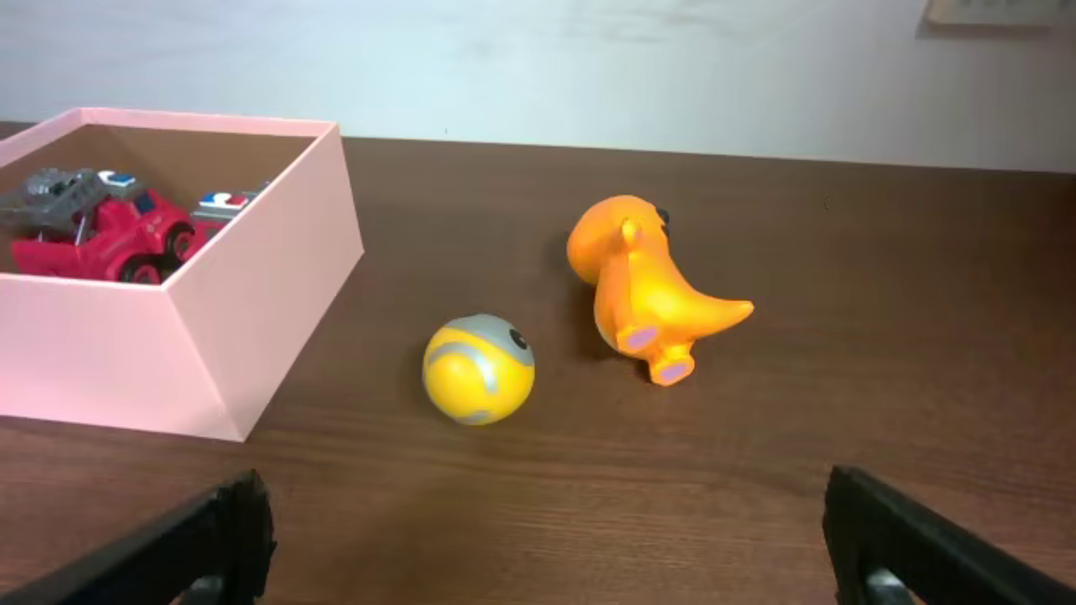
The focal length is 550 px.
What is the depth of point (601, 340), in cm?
35.3
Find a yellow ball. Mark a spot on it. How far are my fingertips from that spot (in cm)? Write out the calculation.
Where the fingertips would meet: pixel (531, 500), depth ≈ 9.5 cm
Yellow ball: pixel (479, 370), depth ≈ 26.1 cm
Ahead = object depth - fingertip depth = 26.1 - 9.5 = 16.6 cm
Right of the fingertips ≈ -2.5 cm
Down from the fingertips ≈ -0.1 cm
Straight-line distance = sqrt(ahead^2 + right^2 + down^2) = sqrt(16.6^2 + (-2.5)^2 + (-0.1)^2) = 16.8 cm
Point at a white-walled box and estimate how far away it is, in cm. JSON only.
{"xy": [253, 288], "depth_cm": 28.1}
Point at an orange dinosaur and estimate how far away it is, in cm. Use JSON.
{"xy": [648, 288], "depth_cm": 29.6}
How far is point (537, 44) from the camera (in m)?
0.54
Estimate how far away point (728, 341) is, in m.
0.35
